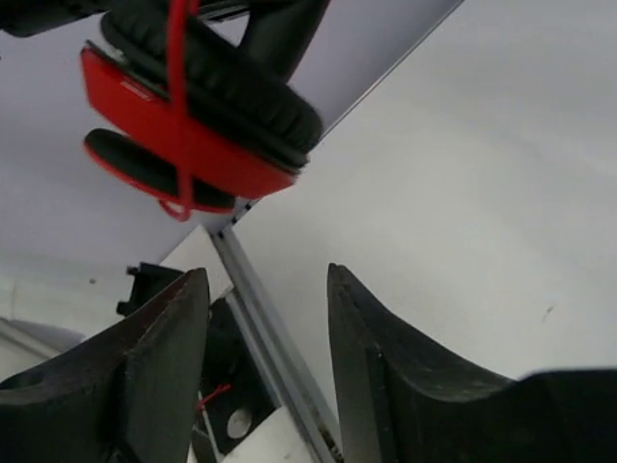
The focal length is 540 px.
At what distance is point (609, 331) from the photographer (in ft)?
1.217

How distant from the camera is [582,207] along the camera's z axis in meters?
0.437

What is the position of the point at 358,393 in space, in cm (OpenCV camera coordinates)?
(0.8, 2.5, 8.2)

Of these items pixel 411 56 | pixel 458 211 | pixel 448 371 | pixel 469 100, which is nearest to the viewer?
pixel 448 371

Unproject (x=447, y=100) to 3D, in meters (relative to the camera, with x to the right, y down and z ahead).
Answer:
(0.162, -0.153, 0.624)

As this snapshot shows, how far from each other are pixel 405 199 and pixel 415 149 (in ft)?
0.239

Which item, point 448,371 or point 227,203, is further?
point 227,203

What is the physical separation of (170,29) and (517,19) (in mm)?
606

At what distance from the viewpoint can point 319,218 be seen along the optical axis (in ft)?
2.120

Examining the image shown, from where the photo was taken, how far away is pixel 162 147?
6.20 inches

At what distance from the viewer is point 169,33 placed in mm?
137

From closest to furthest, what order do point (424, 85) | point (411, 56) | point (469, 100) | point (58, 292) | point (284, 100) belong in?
point (284, 100), point (58, 292), point (469, 100), point (424, 85), point (411, 56)

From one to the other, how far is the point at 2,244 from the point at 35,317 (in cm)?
30.6

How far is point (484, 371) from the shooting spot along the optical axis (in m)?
0.079

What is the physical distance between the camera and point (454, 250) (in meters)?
0.492

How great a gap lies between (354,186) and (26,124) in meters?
0.423

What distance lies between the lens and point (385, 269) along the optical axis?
0.531 m

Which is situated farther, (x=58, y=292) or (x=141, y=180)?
(x=58, y=292)

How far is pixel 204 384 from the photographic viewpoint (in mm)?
567

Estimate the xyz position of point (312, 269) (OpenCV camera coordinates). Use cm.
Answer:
(0.4, 4.2, 60.0)

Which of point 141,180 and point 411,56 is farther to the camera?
point 411,56

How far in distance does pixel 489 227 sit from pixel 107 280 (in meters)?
0.353

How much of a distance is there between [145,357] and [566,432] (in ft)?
0.221
